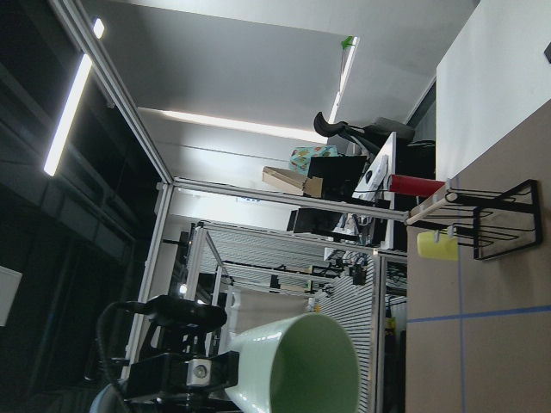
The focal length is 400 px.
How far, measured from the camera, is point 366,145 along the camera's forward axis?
8.485ft

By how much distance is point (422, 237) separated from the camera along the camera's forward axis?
899 millimetres

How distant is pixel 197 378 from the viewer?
1.099 feet

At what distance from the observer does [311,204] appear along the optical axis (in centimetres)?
146.0

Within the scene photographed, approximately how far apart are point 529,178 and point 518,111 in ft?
1.007

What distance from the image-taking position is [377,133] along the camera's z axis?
253.4cm

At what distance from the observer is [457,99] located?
4.620 feet

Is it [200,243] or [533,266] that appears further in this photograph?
[200,243]

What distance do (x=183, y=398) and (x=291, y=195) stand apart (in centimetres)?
115.3

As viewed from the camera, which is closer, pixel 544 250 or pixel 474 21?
pixel 544 250

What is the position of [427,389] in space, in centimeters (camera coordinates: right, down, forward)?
(43.6, 53.0, 113.8)

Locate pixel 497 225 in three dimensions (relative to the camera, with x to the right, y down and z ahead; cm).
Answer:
(50.3, 4.7, 90.0)

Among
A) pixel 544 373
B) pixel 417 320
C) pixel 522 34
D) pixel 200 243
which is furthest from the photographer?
pixel 200 243

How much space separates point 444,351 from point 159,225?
3.407 ft

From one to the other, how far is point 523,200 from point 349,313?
1.616 metres

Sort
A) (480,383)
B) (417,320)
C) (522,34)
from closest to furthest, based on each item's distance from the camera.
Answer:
(480,383)
(522,34)
(417,320)

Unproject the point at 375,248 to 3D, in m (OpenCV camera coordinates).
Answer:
(0.515, 0.223, 2.045)

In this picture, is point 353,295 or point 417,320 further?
point 353,295

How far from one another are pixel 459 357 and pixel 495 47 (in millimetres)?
898

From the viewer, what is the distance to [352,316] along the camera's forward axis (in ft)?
7.265

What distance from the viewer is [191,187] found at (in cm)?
147.4

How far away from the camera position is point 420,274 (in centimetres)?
131.4

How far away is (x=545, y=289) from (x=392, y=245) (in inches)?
48.47
